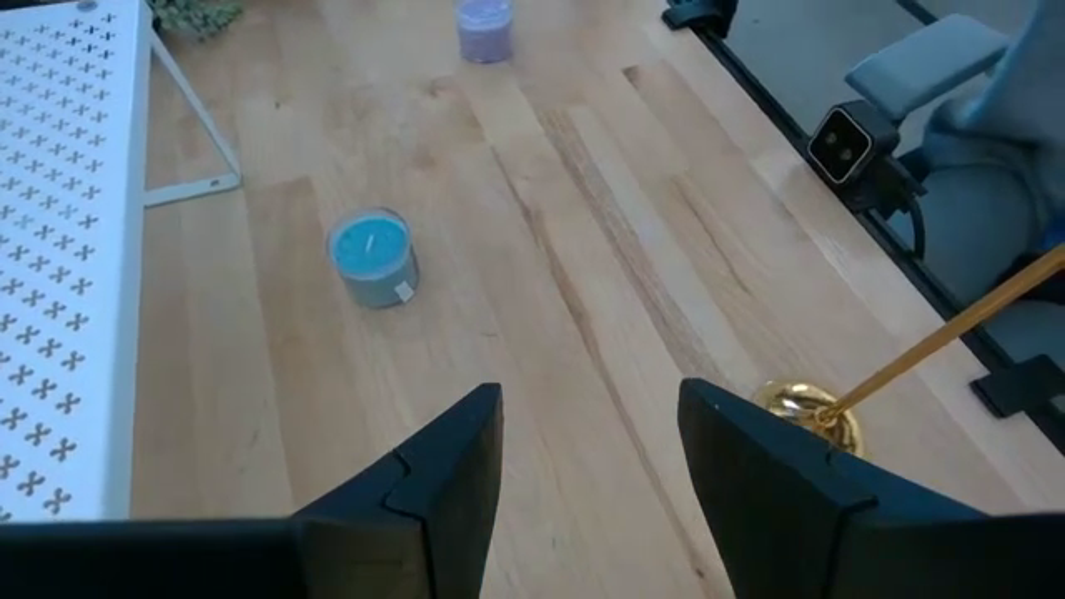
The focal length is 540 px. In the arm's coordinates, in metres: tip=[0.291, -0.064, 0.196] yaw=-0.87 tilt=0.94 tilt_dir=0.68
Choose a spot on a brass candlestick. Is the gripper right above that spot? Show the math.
Brass candlestick: at (796, 400)
Going straight down, the gripper lands at: (549, 561)
Offset right in the picture ≈ 0.147 m
Offset up in the picture ≈ 0.086 m
Picture right, in the arm's axes = (cos(yaw), sin(yaw)) = (cos(-0.87), sin(-0.87)) = (0.645, -0.764)
Picture up, in the arm's axes = (-sin(yaw), cos(yaw)) = (0.764, 0.645)
Move = offset right × picture right + offset up × picture up = 0.147 × (0.645, -0.764) + 0.086 × (0.764, 0.645) = (0.161, -0.057) m
New position = tip + move = (0.291, -0.064) + (0.161, -0.057) = (0.452, -0.121) m
Length of the move = √(0.161² + (-0.057)²) = 0.171 m
Lined up (within 0.02 m)? 0.171 ≥ 0.02, so no
